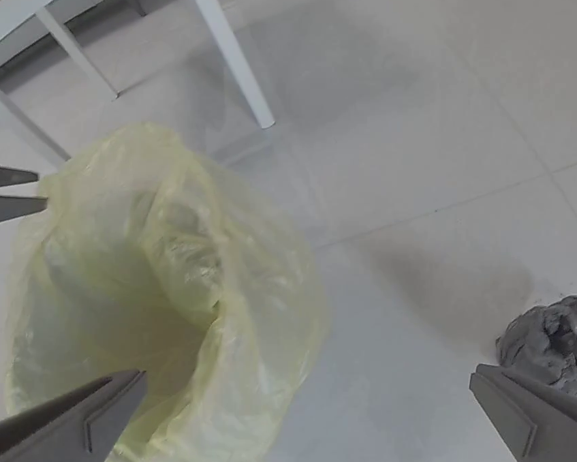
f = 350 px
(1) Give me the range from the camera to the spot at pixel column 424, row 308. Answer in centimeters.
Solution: 39.9 cm.
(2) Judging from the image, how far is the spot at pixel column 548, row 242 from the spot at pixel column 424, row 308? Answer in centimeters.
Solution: 18.1 cm.
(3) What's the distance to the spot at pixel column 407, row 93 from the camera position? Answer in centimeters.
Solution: 54.9 cm.
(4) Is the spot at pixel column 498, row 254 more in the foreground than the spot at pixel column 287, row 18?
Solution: Yep.
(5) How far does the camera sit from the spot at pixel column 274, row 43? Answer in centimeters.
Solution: 72.6 cm.
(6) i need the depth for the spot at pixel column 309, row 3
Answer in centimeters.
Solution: 77.1 cm.
